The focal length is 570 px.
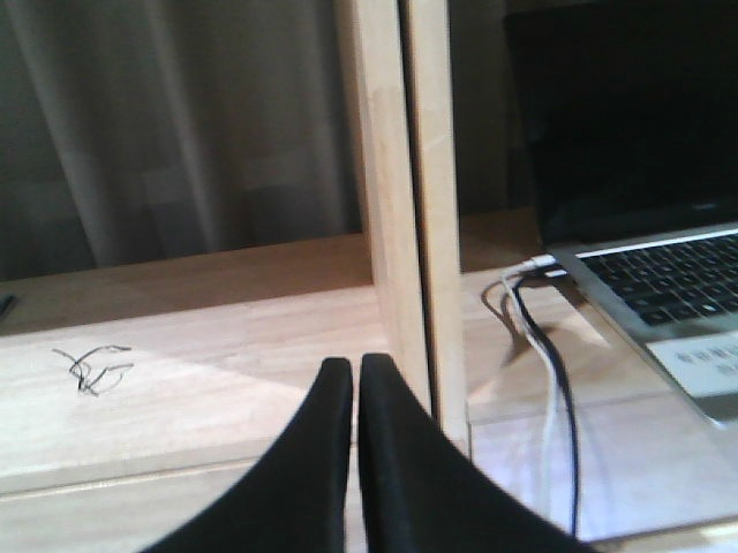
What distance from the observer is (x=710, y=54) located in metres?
0.530

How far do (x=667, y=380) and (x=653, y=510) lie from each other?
0.135 m

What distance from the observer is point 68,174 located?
647mm

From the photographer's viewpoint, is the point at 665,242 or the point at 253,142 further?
the point at 253,142

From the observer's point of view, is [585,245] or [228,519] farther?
[585,245]

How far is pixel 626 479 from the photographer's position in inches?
16.12

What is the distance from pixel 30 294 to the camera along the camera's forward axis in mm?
595

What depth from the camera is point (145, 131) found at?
2.112ft

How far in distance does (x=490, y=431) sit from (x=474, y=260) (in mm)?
200

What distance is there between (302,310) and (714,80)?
0.433 metres

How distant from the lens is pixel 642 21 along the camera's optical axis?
525 millimetres

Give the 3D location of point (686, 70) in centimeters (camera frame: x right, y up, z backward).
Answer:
(30.4, 16.8, -52.9)

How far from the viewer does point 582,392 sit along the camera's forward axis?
0.374 metres

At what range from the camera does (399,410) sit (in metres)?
0.092

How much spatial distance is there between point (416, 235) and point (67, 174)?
1.606ft

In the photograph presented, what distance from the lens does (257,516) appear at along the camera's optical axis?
6.5 cm

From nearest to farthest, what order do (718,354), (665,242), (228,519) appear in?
1. (228,519)
2. (718,354)
3. (665,242)

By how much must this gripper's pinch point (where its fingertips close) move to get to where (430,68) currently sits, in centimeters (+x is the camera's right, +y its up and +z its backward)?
(3.6, 12.1, -16.1)

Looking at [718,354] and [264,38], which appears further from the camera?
[264,38]

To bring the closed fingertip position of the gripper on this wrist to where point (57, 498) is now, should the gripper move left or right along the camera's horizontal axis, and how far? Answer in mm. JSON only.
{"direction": "left", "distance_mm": 189}

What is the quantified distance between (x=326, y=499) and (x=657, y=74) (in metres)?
0.571

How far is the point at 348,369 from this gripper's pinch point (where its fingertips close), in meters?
0.013

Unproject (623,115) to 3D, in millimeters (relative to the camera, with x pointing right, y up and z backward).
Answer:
(245, 126, -527)

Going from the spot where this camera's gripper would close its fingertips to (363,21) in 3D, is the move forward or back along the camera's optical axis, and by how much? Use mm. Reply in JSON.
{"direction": "forward", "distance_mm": 148}

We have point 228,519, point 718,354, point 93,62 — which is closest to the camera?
point 228,519

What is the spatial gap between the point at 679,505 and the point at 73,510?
427 millimetres

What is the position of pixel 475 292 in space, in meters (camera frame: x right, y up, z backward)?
(0.103, -0.034, -0.492)
